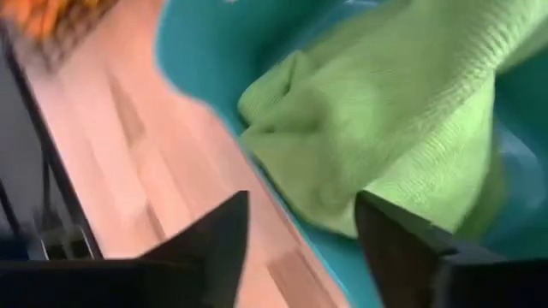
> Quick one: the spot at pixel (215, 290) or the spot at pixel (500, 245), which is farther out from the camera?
spot at pixel (500, 245)
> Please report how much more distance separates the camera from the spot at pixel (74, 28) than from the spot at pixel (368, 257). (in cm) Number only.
28.0
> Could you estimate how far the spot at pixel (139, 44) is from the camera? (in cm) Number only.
33.6
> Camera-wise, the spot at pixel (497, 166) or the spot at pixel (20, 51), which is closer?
spot at pixel (497, 166)
